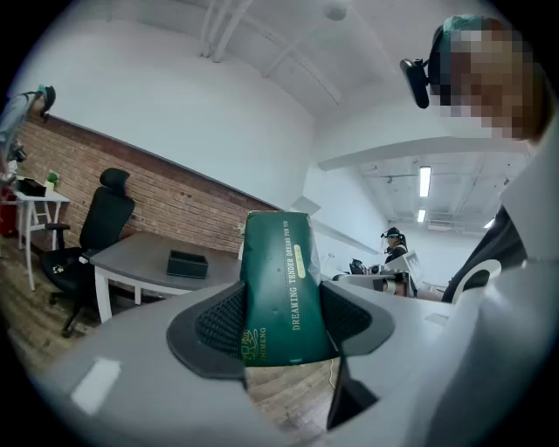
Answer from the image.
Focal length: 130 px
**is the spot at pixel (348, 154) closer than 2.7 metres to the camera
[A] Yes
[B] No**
A

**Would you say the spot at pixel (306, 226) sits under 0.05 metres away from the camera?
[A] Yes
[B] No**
B

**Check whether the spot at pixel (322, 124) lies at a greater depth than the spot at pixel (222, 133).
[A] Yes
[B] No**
A

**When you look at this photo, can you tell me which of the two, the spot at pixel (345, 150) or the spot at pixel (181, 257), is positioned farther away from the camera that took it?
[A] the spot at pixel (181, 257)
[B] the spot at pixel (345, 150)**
B

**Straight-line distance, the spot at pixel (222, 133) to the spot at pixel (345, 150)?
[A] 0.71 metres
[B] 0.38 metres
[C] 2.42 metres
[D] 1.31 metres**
D

